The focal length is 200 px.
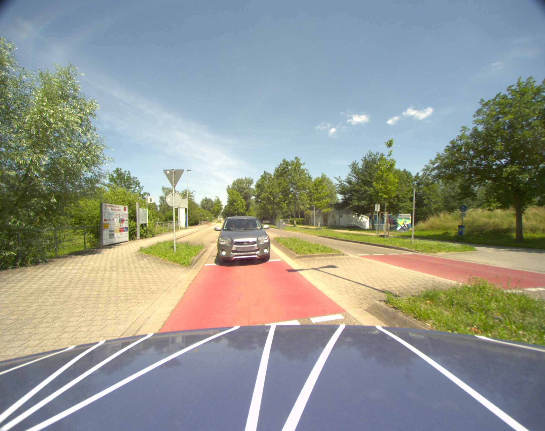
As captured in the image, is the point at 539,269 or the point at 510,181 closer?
the point at 539,269

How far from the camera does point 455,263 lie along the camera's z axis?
7449mm

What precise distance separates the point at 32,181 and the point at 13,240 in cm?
186

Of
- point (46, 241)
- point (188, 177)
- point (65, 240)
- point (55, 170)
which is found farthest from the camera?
point (188, 177)

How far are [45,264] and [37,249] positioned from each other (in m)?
0.65

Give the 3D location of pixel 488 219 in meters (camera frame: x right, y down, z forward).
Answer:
(19.68, 0.39, 18.44)

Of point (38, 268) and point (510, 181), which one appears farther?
point (510, 181)

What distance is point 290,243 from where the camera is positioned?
971 cm

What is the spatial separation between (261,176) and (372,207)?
27174 mm

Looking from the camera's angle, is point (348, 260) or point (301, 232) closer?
point (348, 260)

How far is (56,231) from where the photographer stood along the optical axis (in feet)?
26.4

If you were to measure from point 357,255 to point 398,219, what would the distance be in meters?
33.1

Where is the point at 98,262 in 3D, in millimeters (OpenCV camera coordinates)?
(-6131, 1666, 7201)

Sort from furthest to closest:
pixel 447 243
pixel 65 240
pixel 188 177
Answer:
pixel 188 177 > pixel 447 243 > pixel 65 240

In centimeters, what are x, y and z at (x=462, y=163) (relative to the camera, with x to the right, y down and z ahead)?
(1271, -345, 1369)

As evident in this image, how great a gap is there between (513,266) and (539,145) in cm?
949

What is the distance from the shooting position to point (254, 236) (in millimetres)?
6873

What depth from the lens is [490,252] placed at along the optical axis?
35.2 feet

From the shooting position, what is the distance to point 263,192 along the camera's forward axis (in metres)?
47.5

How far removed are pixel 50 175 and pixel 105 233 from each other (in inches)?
173

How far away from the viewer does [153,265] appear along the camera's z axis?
23.3 feet

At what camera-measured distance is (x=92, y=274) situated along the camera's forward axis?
233 inches

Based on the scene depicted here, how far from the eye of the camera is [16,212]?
738cm
